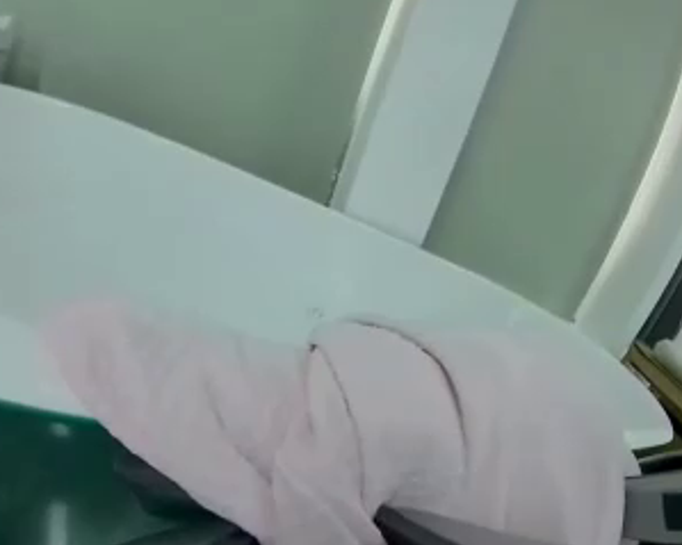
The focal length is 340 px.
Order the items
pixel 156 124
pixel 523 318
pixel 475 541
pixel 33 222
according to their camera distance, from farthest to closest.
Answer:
pixel 523 318 → pixel 156 124 → pixel 33 222 → pixel 475 541

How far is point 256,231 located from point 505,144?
747 millimetres

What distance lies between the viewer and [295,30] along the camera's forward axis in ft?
2.44

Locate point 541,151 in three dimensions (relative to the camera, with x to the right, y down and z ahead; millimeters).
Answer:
(597, -382, 977)

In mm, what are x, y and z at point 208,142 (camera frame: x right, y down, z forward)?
(-307, -317, 793)

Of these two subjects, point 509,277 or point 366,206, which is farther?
point 509,277

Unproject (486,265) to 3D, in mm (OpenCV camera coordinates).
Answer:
(465, -32, 1079)

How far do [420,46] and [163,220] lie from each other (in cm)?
62.6

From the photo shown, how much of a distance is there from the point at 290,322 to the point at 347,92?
55.8cm

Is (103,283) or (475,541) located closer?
(475,541)

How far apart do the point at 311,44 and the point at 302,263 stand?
20.20 inches

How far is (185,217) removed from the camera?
0.64 metres

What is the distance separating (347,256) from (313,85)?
0.41m

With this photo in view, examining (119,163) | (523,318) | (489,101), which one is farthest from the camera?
(523,318)

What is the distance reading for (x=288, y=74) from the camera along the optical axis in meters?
0.78

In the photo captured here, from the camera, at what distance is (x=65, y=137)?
51.6cm

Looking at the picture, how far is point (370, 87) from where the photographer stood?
0.81m

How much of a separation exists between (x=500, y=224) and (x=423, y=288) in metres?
0.41

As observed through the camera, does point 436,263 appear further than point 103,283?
Yes

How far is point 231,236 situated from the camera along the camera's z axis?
67.3 centimetres

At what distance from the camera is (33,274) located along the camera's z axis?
0.50 metres

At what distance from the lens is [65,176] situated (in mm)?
522

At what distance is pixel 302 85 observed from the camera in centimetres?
79.0
